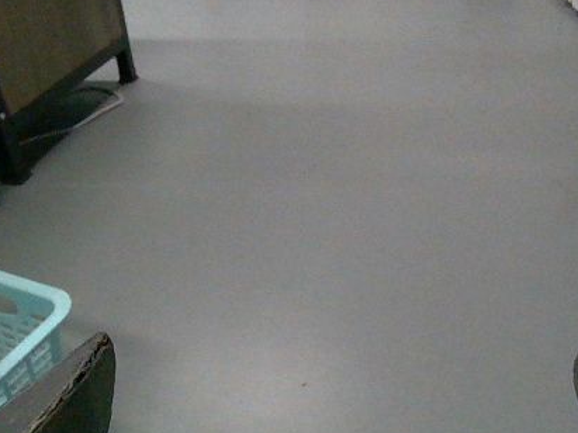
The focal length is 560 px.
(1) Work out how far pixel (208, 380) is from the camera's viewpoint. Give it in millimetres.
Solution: 775 millimetres
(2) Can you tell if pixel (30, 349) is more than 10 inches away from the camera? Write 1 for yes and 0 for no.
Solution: 1
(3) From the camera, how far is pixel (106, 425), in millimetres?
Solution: 94 millimetres
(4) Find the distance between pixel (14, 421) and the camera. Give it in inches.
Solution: 2.9 inches
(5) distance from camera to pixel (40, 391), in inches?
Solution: 3.1 inches
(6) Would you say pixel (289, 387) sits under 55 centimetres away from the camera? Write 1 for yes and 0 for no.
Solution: 0
